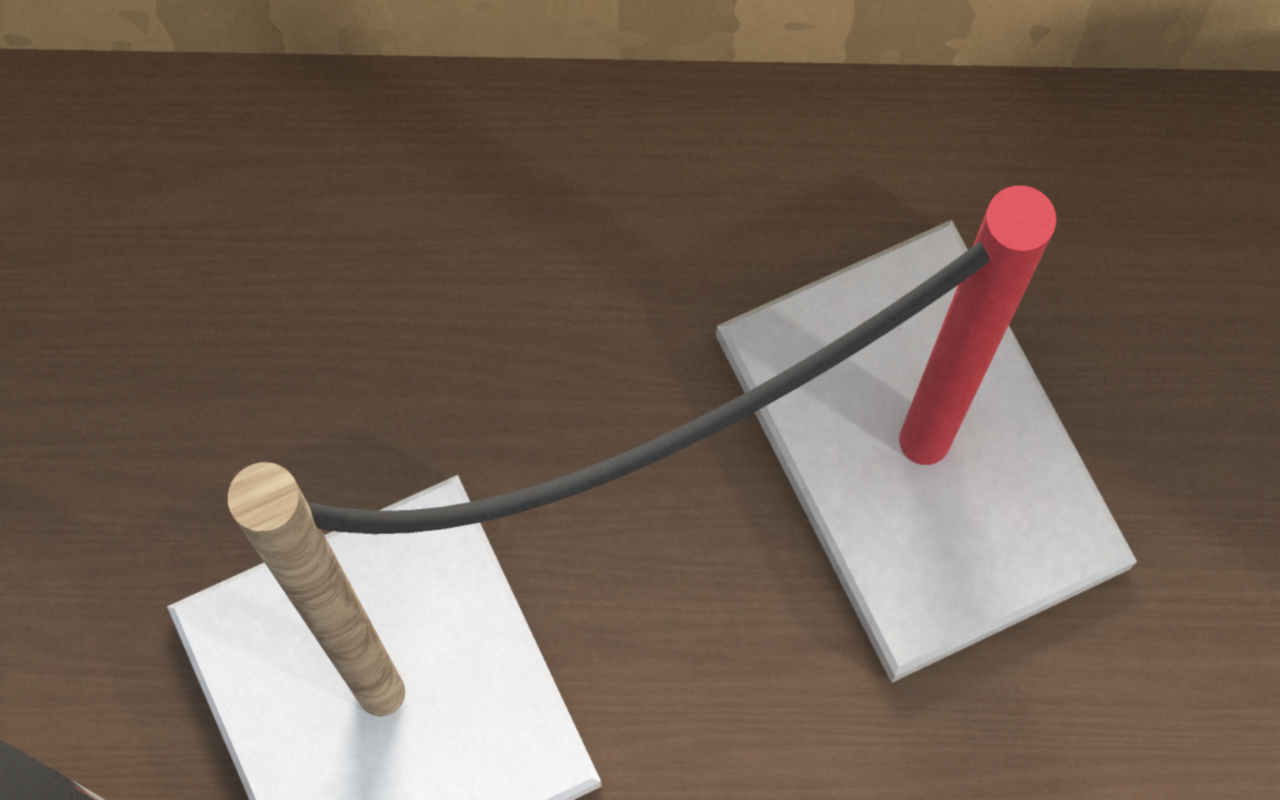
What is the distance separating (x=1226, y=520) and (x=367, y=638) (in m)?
0.288

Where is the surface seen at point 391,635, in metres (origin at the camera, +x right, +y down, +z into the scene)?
(-0.076, 0.072, 0.737)

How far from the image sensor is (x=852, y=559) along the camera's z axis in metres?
0.744

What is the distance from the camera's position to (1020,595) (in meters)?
0.741

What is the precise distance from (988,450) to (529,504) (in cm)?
20.8

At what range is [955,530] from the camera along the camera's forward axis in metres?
0.747

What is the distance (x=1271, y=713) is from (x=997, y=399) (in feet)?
0.419

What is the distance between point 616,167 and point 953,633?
0.189 meters

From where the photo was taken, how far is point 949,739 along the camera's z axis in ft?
2.441

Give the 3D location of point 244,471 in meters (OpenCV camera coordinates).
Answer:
(-0.082, 0.015, 0.501)

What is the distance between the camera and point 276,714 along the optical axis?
73.1cm

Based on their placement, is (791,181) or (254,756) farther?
(791,181)

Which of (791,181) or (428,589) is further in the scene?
(791,181)

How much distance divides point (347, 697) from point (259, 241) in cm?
15.6

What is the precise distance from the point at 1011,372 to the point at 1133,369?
45mm

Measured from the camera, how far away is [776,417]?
0.757 m

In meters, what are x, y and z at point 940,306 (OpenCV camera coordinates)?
(0.095, -0.030, 0.767)

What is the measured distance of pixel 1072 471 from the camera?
29.62 inches

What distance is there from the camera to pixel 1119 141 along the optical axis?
80.0 cm

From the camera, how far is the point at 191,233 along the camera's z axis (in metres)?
0.790
